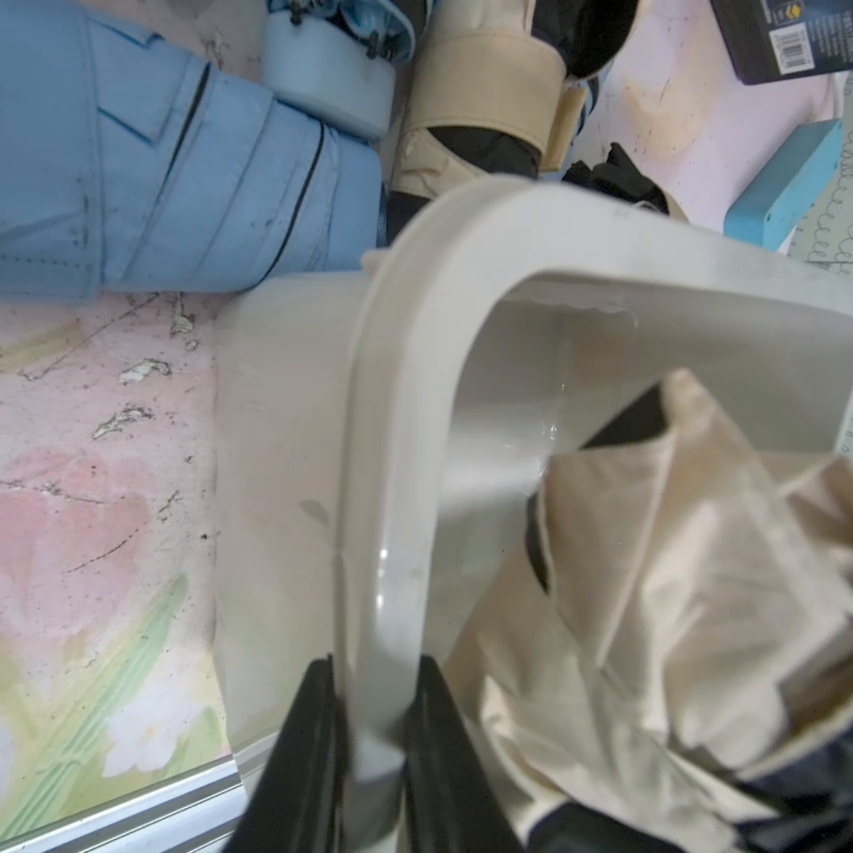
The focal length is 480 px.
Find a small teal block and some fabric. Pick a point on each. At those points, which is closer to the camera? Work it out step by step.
Small teal block: at (795, 175), depth ≈ 42.0 cm
Fabric: at (743, 602), depth ≈ 6.9 cm
Depths: 6.9 < 42.0
Answer: fabric
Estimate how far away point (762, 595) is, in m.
0.068
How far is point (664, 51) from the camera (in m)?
0.314
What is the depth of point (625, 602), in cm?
7.5
